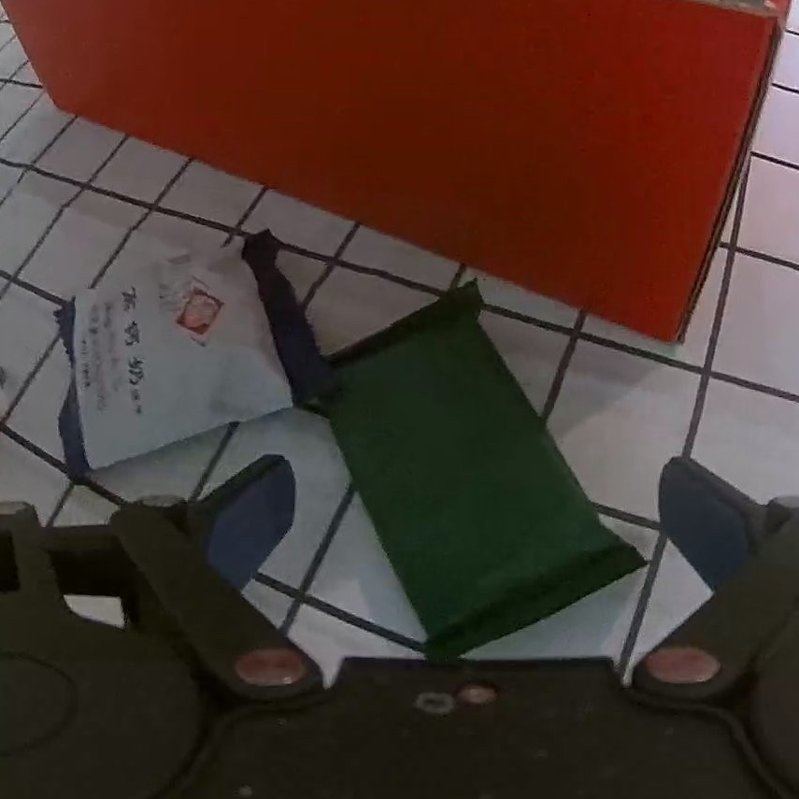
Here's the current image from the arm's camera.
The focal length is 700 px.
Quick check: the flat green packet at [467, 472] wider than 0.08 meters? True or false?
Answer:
false
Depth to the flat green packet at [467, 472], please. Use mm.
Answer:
about 162 millimeters
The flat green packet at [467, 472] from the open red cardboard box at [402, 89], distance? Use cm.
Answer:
about 9.0 centimeters
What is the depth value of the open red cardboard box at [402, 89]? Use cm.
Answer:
about 15.2 centimeters
